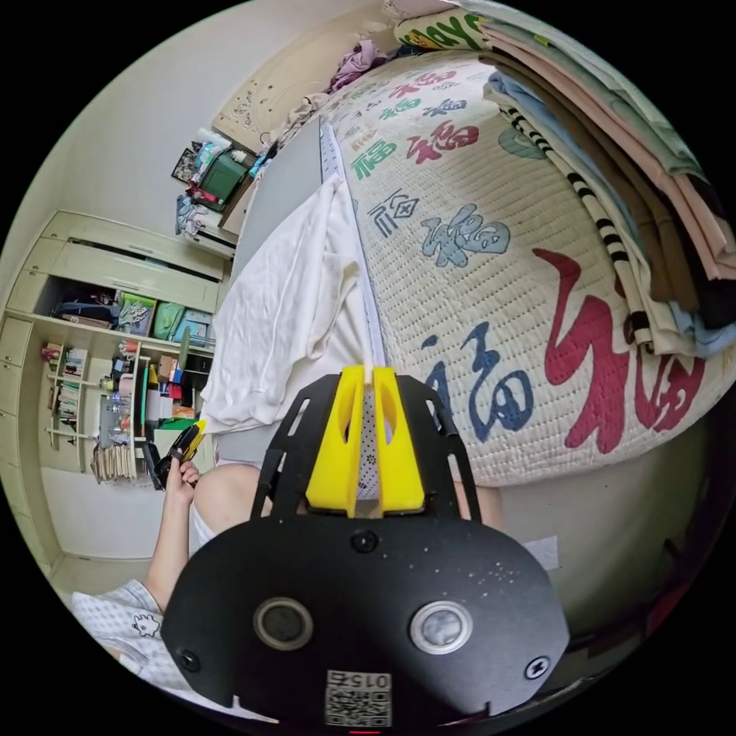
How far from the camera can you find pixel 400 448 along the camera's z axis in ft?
0.243

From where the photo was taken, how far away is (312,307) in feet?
0.779

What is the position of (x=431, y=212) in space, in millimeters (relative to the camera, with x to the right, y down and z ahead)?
(64, -159, 187)

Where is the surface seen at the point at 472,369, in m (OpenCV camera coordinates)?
(0.077, 0.001, 0.150)

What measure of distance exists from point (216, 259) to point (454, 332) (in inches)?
111.08

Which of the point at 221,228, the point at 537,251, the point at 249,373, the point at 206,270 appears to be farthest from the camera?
the point at 206,270

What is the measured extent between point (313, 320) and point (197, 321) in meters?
2.284

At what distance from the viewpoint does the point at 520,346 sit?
5.20 inches

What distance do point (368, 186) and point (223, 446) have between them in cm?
56.1

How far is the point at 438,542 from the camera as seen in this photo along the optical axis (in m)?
0.042

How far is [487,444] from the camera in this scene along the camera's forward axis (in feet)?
0.450

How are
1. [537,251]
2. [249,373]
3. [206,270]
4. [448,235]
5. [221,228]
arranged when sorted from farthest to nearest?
[206,270]
[221,228]
[249,373]
[448,235]
[537,251]

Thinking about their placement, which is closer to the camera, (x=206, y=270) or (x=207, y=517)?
(x=207, y=517)

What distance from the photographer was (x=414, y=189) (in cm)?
20.6

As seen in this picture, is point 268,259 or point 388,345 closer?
point 388,345

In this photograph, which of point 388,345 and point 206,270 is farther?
point 206,270

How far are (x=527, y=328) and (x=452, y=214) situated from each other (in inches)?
5.20

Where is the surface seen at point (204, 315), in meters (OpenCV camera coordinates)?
(-1.658, -0.544, 1.846)

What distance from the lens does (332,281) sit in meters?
0.230

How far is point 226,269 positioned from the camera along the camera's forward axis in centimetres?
207.8

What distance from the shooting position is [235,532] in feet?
0.139

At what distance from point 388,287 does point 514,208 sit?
0.483ft

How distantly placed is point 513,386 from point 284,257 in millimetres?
362
